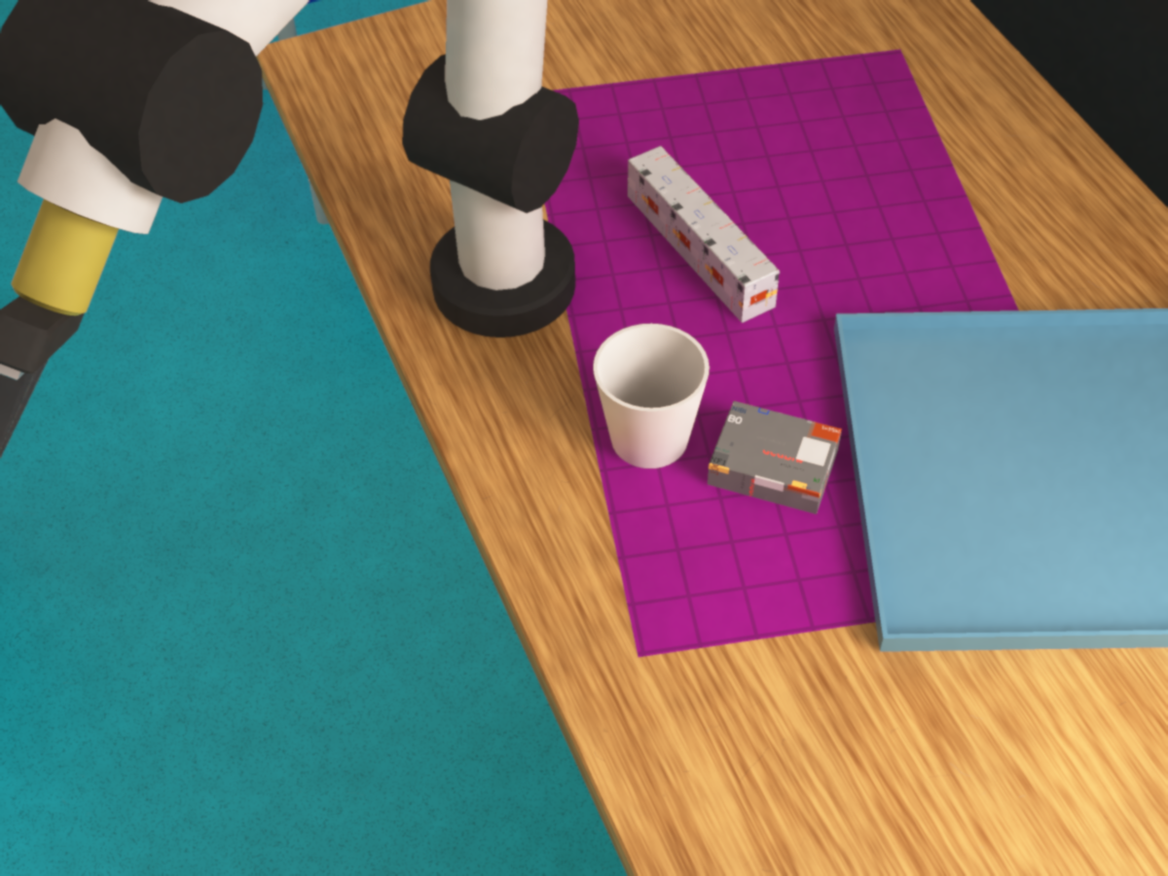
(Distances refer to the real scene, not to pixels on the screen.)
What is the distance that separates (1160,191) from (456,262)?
0.76 m

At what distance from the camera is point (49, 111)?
0.80m

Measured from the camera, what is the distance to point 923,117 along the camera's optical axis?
1464 millimetres

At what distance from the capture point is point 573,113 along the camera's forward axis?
3.917 feet

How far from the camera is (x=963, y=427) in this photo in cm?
122.9

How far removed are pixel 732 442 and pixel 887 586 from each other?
0.16 m

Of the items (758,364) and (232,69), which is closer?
(232,69)

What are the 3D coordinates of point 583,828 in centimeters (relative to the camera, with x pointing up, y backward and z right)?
(-48.6, -191.9, -0.1)

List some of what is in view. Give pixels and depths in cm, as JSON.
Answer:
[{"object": "cup", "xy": [650, 382], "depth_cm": 122.7}]

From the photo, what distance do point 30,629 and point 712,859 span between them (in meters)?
1.39

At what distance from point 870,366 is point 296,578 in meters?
1.12

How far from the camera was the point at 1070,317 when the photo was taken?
1286mm

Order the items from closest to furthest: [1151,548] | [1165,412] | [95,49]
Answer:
[95,49]
[1151,548]
[1165,412]

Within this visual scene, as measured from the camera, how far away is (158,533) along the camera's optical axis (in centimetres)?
220.8

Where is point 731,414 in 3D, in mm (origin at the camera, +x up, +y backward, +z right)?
(19, -1210, 116)

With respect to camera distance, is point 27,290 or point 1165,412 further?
point 1165,412

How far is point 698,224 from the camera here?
131.6 centimetres

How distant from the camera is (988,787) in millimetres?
1042
